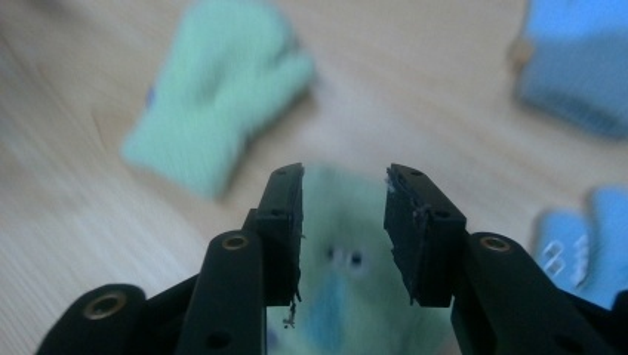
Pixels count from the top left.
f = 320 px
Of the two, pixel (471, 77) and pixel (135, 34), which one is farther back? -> Pixel (135, 34) is further away.
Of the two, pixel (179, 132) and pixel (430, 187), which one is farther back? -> Pixel (179, 132) is further away.
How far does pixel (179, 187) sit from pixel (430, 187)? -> Approximately 12.7 centimeters.
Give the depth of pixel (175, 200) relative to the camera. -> 16.3 centimeters.
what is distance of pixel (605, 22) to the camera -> Maybe 17.3 centimeters.
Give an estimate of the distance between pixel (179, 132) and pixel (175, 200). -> Roughly 3.5 centimeters in a straight line.
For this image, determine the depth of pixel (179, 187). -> Depth: 16.5 centimeters.
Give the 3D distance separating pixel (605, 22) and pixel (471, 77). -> 7.5 centimeters
